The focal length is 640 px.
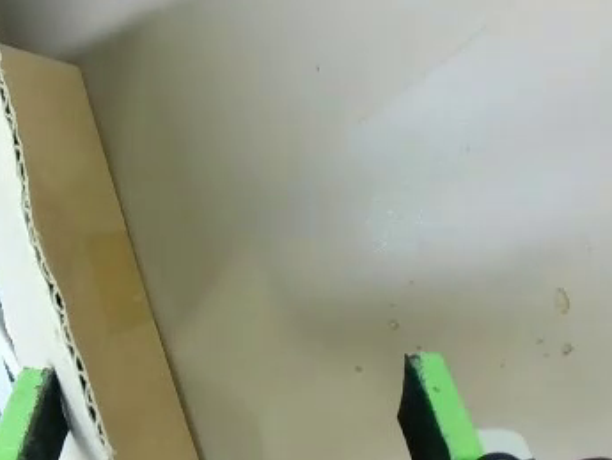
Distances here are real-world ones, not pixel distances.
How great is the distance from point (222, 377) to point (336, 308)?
0.224ft

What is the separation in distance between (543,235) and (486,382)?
0.232ft

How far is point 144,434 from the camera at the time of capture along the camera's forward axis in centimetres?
28.1

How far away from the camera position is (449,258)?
0.933ft

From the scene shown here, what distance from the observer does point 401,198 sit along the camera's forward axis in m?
0.288

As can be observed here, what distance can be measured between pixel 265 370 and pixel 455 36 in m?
0.180

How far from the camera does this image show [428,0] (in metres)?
0.279

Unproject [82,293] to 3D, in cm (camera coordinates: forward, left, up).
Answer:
(26.9, 9.7, -2.9)

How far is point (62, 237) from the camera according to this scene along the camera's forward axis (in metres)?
0.266

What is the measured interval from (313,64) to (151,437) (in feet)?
0.625

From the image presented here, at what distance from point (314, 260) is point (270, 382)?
0.064 metres

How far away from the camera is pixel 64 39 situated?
32.3 cm

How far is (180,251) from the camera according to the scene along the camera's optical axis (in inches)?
12.37

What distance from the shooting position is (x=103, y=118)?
0.320 meters

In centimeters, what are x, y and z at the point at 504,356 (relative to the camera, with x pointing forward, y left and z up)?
(28.1, -9.1, -5.7)

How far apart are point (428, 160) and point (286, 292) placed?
3.53 inches

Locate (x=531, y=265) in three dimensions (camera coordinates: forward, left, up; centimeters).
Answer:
(27.6, -10.1, -1.6)

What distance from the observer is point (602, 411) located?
0.889 feet
